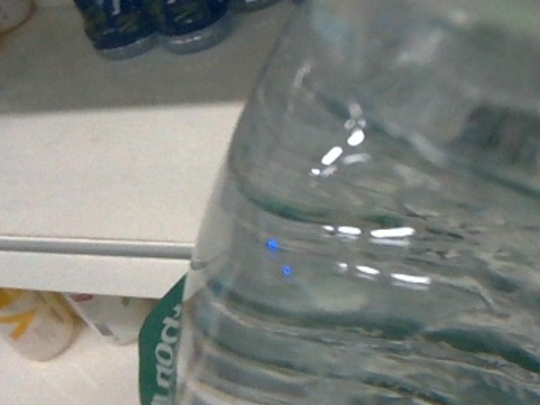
The straight-line distance between the surface at (78,177) and the surface at (92,134) is 5.1 centimetres.
The direct distance between the surface at (224,6) and the surface at (193,67) works out to 6.2 centimetres.
The distance from the surface at (218,13) to the surface at (92,261) is 24.4 centimetres.
Looking through the camera, the surface at (218,13) is about 53.4 centimetres away.
